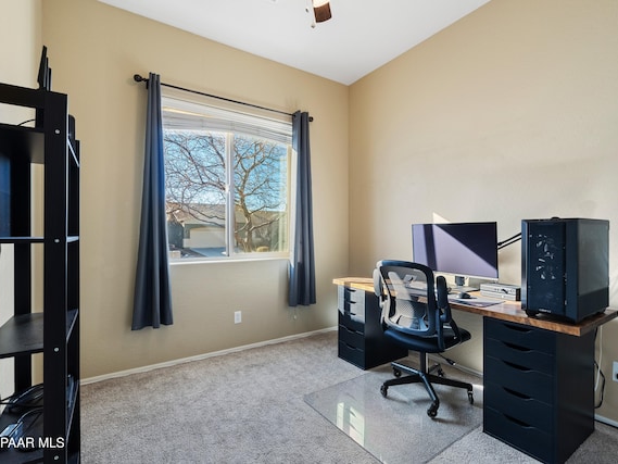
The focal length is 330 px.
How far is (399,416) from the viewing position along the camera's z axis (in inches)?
80.9

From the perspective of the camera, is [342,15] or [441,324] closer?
[441,324]

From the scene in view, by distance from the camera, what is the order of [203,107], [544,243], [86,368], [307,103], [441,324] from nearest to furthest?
[544,243]
[441,324]
[86,368]
[203,107]
[307,103]

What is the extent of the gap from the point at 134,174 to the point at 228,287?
128 centimetres

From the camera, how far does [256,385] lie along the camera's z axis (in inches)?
97.0

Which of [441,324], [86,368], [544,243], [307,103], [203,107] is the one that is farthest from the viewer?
[307,103]

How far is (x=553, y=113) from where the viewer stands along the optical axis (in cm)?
221

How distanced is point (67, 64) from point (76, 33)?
0.82 ft

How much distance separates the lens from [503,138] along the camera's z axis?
97.8 inches

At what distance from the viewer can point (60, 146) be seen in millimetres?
973

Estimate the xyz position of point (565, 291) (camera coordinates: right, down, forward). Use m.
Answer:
(1.27, 0.30, 1.65)

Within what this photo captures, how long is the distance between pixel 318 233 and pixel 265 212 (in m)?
0.66

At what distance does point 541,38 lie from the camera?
2252mm

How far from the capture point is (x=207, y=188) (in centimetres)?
306

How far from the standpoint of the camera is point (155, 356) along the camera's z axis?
9.00 ft

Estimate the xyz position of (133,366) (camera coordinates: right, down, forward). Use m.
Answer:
(-1.43, 1.09, 2.64)

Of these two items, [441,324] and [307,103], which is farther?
[307,103]

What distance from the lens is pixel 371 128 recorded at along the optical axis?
11.8 ft

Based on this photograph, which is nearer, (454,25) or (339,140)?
(454,25)

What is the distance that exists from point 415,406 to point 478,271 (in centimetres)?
103

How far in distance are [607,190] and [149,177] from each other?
3116 millimetres

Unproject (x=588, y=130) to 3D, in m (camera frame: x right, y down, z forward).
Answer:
(1.73, -0.63, 2.06)

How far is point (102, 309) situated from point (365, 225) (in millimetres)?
2617
